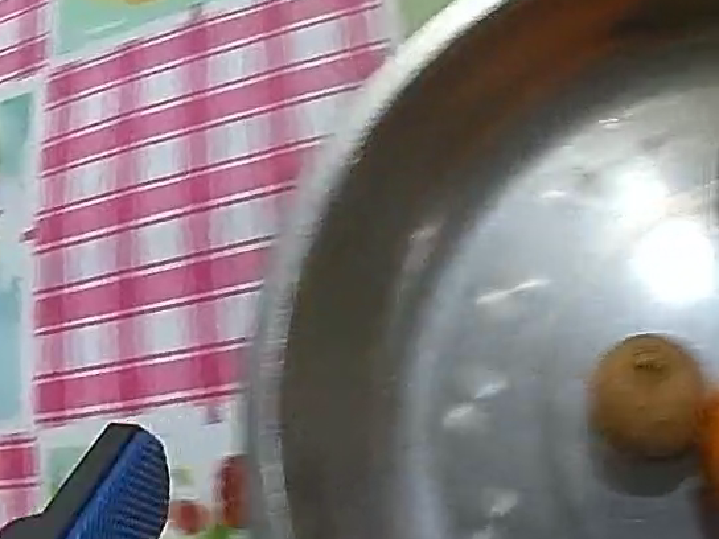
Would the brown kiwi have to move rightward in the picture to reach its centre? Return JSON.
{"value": "no"}
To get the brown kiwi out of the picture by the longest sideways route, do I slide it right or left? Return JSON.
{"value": "left"}
